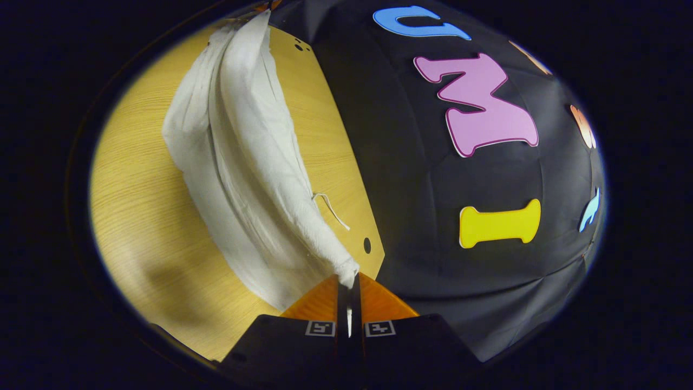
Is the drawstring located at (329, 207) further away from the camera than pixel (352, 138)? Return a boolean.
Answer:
False
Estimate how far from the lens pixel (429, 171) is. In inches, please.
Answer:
From where the picture was taken, pixel (429, 171) is about 18.3in away.
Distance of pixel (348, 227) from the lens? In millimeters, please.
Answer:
The depth of pixel (348, 227) is 418mm.
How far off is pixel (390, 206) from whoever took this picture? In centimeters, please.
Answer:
The camera sees pixel (390, 206) at a depth of 57.0cm.
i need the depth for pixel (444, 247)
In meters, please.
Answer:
The estimated depth of pixel (444, 247) from the camera is 0.516m.
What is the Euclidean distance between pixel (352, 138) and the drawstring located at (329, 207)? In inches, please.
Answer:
The distance from pixel (352, 138) to the drawstring located at (329, 207) is 12.5in.
